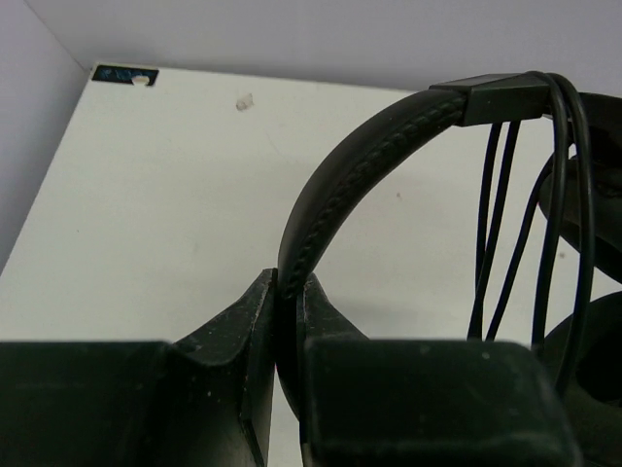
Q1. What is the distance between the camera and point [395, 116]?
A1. 106 mm

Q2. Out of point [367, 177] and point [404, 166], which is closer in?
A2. point [367, 177]

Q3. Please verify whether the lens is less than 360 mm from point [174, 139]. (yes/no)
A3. no

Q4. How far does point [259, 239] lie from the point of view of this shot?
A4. 492 mm

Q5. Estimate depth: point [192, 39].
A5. 548 mm

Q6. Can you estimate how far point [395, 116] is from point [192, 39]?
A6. 541 mm

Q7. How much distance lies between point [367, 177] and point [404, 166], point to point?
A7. 428 mm

